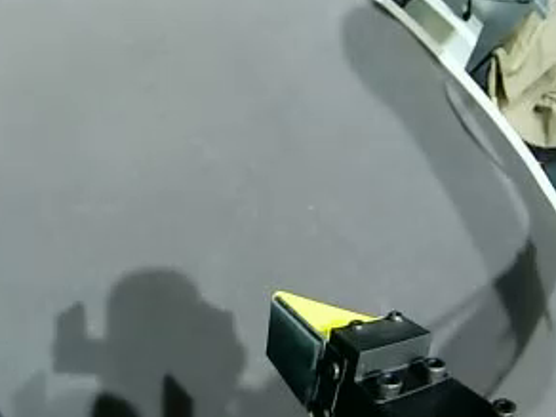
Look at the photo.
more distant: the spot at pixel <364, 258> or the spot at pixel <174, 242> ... the spot at pixel <364, 258>
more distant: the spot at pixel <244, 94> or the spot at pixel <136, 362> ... the spot at pixel <244, 94>
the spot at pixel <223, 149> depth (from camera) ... 34.1cm
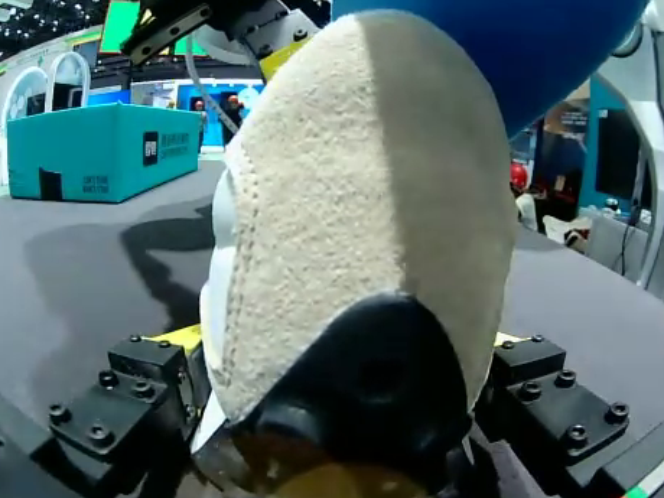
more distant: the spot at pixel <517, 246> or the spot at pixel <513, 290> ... the spot at pixel <517, 246>
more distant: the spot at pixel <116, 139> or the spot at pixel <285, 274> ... the spot at pixel <116, 139>
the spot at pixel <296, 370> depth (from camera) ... 4.8cm
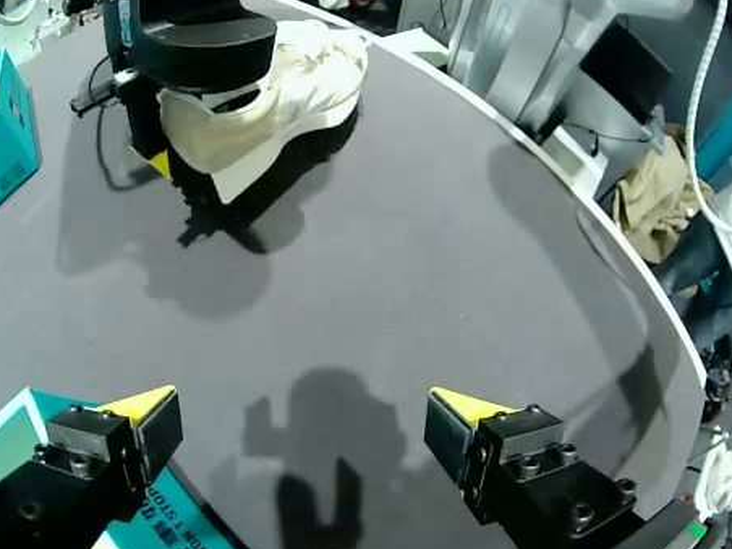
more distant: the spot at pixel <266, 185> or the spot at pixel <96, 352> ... the spot at pixel <266, 185>
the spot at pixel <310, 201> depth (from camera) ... 36.3cm
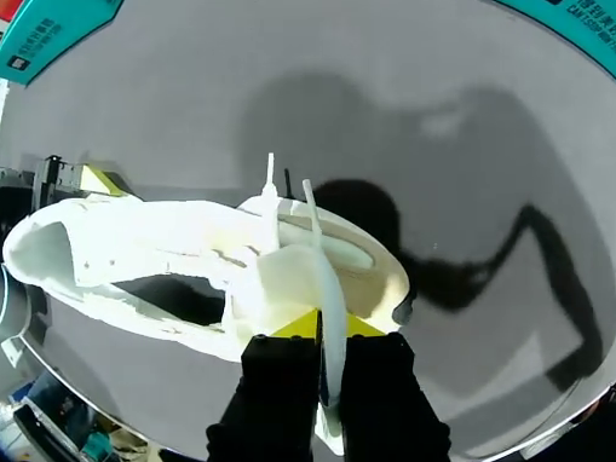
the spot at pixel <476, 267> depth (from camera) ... 16.9cm
